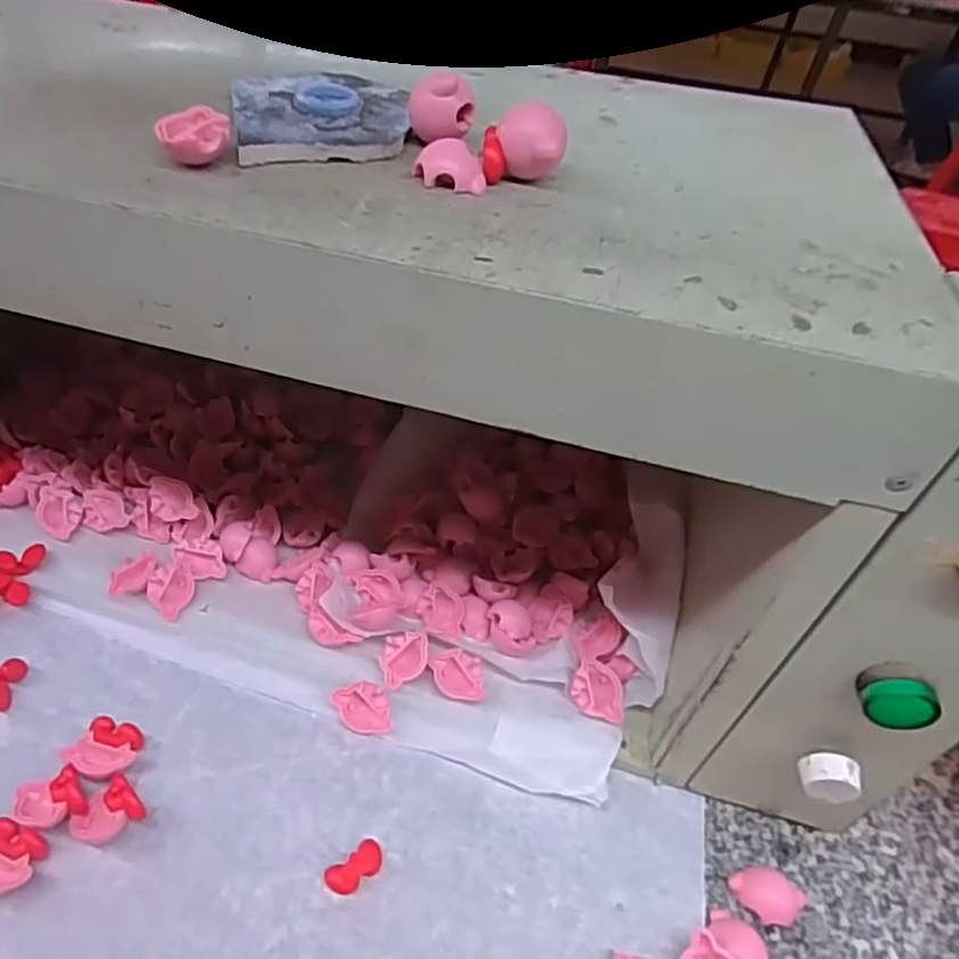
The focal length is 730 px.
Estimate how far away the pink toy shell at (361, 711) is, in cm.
43.2
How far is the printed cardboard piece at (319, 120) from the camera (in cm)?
33.4
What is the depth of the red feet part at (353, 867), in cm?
37.5
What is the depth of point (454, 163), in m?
0.291
